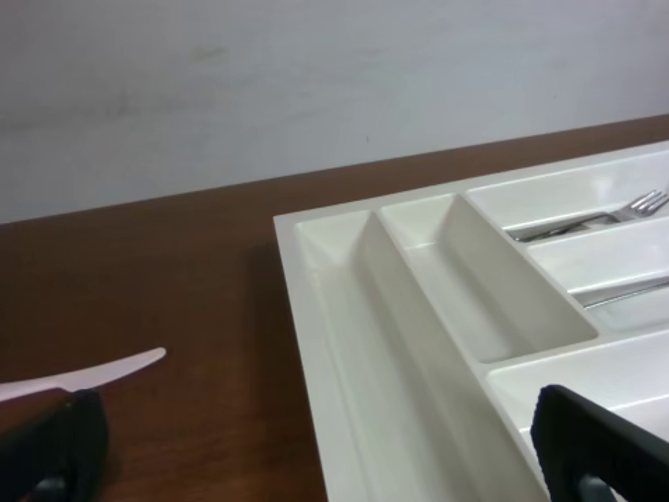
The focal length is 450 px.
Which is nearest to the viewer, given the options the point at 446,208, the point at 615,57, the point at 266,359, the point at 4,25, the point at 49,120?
the point at 266,359

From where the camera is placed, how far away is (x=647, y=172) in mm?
455

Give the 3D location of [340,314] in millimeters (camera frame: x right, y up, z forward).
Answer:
(5, -53, 376)

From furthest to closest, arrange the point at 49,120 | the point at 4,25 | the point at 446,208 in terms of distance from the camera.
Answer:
the point at 49,120, the point at 4,25, the point at 446,208

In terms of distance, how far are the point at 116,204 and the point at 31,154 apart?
11.6 cm

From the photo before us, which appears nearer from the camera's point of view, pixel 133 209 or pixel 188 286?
pixel 188 286

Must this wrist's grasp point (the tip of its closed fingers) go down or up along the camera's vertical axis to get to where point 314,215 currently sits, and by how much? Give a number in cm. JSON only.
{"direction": "up", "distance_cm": 6.6}

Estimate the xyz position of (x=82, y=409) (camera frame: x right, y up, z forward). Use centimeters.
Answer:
(-4.9, -3.1, 8.5)

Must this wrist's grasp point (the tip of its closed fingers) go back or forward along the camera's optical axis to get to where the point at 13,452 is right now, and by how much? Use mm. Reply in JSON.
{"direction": "back", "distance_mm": 28}

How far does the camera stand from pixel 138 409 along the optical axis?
12.31 inches

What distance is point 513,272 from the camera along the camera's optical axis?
34.2 cm

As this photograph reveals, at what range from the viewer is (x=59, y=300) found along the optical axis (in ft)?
1.420

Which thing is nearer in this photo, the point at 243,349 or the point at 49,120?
the point at 243,349

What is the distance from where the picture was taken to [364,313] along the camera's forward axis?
375 mm

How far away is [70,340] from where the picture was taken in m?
0.381

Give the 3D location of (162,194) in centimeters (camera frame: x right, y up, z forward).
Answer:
(-23.6, 7.7, 61.4)

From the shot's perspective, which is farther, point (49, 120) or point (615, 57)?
point (615, 57)

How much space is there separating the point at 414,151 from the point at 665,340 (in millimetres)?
425

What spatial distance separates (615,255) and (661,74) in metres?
0.426

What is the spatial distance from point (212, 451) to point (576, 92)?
631mm

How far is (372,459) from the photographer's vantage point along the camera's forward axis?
26.5 cm

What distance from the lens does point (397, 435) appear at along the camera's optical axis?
0.276 metres

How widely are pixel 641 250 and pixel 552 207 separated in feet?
0.335

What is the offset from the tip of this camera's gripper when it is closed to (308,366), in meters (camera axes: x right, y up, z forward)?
(-0.012, -0.033, 0.167)

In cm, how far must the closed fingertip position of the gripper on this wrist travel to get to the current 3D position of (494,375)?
17.9

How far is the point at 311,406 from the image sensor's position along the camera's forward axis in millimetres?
238

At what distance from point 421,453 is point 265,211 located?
0.354m
